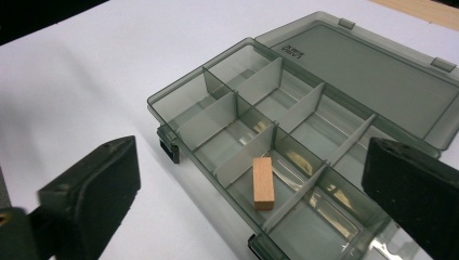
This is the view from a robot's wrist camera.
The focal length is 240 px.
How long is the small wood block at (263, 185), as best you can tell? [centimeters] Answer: 3.9 cm
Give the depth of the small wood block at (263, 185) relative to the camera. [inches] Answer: 6.9 in
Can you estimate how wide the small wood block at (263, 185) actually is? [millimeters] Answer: 14 mm
